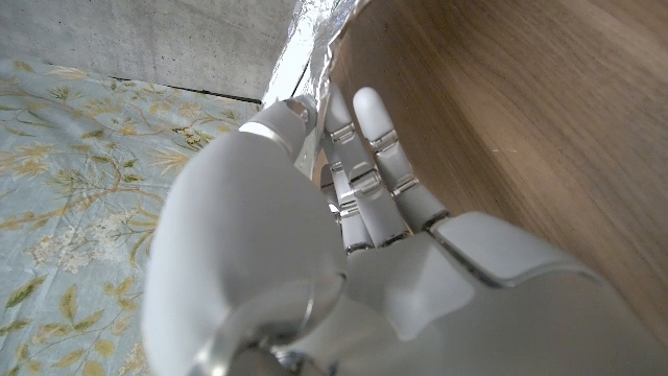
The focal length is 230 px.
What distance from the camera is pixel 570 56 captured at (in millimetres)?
203

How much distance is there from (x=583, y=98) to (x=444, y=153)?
133 mm

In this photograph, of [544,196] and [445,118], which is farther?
[445,118]

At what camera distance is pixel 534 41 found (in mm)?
227

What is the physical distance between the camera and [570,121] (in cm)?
20.0

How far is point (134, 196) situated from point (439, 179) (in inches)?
24.68

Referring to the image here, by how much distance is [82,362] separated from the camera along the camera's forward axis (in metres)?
0.338

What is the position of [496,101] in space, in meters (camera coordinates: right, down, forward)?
(0.185, -0.093, 0.256)

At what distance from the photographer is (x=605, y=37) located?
185mm

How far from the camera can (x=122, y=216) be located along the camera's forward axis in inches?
19.12

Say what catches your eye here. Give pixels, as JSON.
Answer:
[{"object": "foil", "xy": [314, 47]}]

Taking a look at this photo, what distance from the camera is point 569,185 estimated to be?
0.198m

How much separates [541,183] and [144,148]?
0.813 m

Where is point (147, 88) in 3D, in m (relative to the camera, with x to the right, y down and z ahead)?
(-0.599, -0.321, 0.767)

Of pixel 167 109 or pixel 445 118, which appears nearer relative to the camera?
pixel 445 118

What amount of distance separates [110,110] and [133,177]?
0.273m

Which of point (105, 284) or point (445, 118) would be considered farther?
point (105, 284)

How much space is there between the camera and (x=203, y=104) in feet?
2.663
